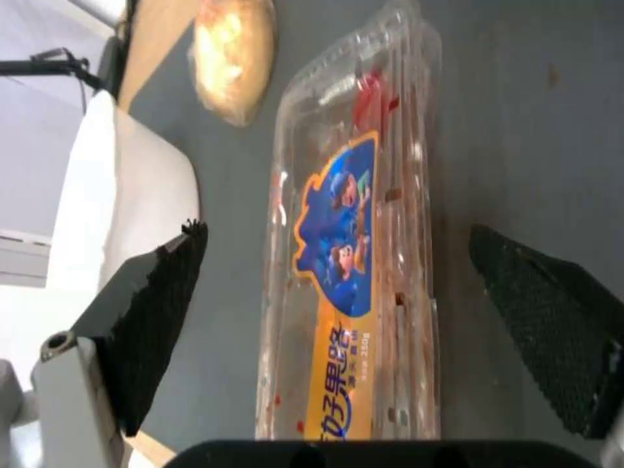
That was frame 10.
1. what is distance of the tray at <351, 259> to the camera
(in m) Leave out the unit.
0.14
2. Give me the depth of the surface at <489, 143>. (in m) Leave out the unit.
0.14
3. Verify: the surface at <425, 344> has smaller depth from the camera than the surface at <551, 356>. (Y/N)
N
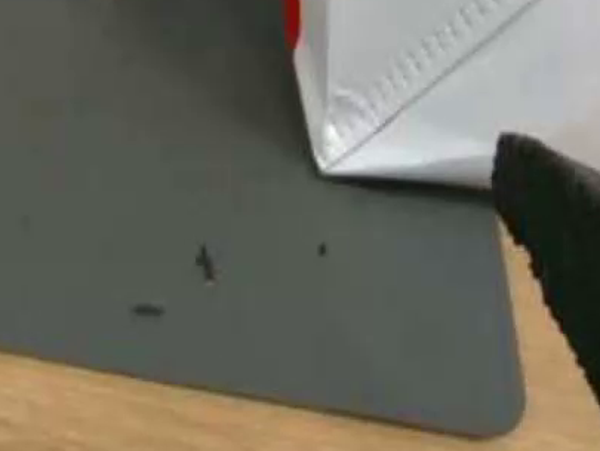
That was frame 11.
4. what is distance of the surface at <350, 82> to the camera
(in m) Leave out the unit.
0.27
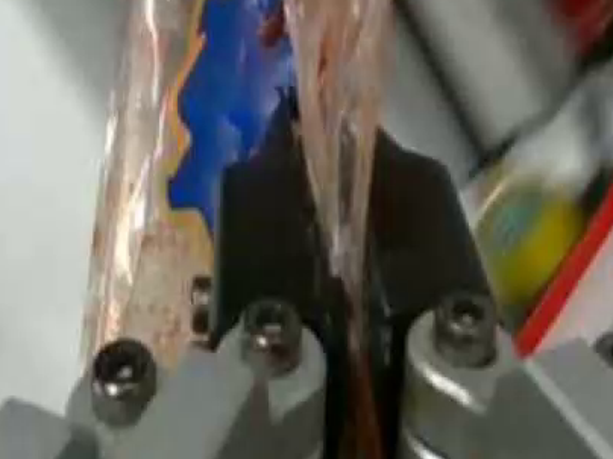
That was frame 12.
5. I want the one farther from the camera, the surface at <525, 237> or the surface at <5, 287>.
surface at <525, 237>
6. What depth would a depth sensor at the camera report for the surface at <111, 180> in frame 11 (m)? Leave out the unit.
0.28
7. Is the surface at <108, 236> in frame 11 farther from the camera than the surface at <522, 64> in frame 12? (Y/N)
N
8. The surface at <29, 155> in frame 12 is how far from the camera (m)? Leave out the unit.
0.71
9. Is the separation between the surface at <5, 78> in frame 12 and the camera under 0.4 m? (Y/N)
N
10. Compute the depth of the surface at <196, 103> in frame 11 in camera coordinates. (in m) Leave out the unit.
0.32
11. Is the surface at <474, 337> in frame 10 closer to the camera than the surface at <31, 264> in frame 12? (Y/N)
Y
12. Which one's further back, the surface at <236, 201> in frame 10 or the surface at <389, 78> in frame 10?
surface at <236, 201> in frame 10
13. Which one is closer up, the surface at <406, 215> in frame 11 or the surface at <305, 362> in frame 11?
surface at <305, 362> in frame 11
